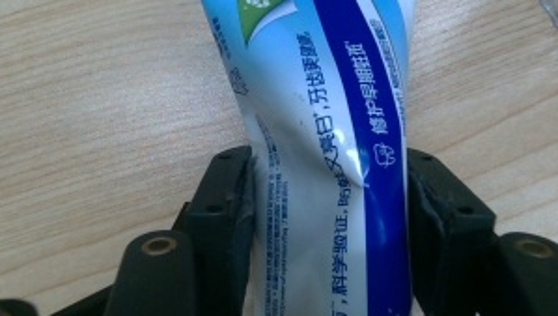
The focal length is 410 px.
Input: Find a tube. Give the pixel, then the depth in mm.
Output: 325,176, 80 mm
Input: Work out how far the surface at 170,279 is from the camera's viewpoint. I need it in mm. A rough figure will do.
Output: 61
